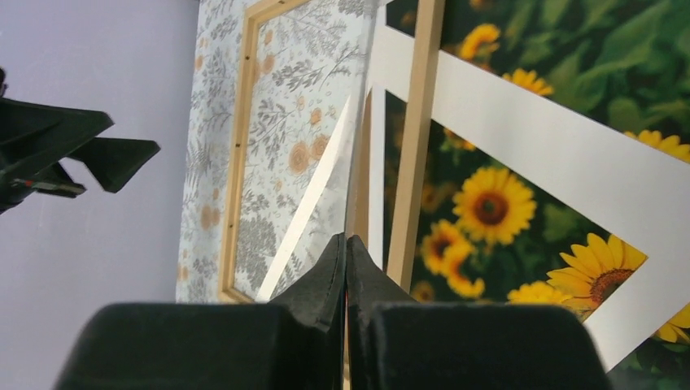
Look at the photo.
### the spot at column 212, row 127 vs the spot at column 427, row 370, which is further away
the spot at column 212, row 127

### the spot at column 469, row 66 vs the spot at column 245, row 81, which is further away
the spot at column 245, row 81

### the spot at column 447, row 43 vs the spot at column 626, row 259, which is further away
the spot at column 447, row 43

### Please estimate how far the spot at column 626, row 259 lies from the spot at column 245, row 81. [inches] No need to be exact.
19in

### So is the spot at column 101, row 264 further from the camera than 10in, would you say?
yes

